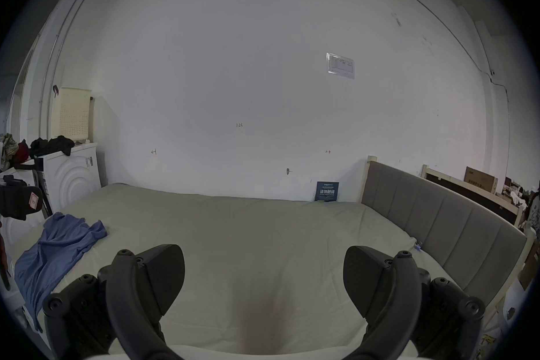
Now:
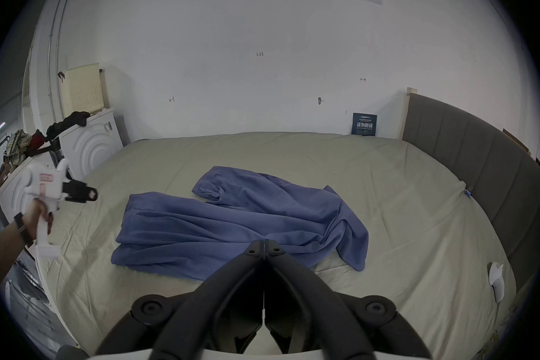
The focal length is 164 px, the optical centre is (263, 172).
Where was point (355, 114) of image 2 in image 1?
[318, 183]
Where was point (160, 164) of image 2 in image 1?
[142, 220]
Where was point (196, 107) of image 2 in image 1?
[176, 165]
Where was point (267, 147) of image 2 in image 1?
[239, 215]
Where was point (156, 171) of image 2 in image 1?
[139, 227]
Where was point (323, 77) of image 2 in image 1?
[292, 151]
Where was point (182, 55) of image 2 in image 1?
[169, 112]
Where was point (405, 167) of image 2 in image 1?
[359, 233]
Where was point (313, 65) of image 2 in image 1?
[284, 140]
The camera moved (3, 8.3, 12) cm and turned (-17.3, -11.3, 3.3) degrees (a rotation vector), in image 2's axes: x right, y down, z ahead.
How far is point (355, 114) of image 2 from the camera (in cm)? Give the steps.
Same point in image 1: (318, 183)
Lens distortion: too large to triangulate
Estimated depth ≈ 87.4 cm
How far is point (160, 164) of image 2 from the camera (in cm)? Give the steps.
Same point in image 1: (142, 220)
Lens distortion: too large to triangulate
Estimated depth ≈ 65.3 cm
